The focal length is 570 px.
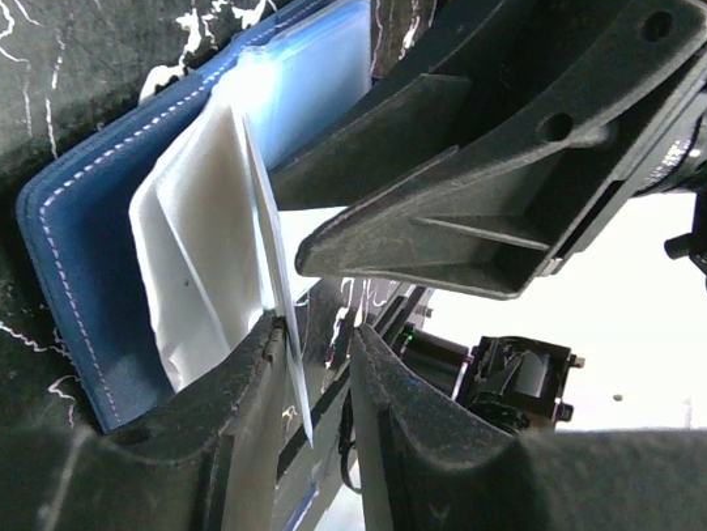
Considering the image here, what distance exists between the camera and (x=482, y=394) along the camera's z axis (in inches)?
17.64

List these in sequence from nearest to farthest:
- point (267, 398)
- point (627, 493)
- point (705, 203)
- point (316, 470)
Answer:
point (627, 493)
point (267, 398)
point (705, 203)
point (316, 470)

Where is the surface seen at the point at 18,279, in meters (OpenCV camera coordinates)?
(-0.068, 0.003, 0.110)

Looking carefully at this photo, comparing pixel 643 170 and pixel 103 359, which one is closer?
pixel 103 359

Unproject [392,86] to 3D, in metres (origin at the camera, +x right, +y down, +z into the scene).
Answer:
(0.012, -0.057, 0.181)

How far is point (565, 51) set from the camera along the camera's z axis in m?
0.179

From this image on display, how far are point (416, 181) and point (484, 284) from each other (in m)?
0.052

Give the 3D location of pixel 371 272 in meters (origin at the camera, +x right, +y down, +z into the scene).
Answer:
(0.005, 0.002, 0.177)

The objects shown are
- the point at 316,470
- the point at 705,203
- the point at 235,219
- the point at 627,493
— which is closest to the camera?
the point at 627,493

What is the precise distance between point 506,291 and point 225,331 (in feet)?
0.313

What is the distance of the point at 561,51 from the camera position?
0.179m

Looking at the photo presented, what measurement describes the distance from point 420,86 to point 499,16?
0.032 m

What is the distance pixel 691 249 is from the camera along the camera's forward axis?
0.250 metres

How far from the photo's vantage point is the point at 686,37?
0.143 metres

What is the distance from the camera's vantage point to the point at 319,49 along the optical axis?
17.4 centimetres

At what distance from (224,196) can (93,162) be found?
46 millimetres

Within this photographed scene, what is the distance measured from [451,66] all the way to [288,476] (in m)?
0.263

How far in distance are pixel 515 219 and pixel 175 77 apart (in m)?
0.114

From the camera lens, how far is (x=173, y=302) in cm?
14.4

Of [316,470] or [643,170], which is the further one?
[316,470]

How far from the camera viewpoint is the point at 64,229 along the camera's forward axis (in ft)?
0.350

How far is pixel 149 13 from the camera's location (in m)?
0.122

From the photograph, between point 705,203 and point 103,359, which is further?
point 705,203
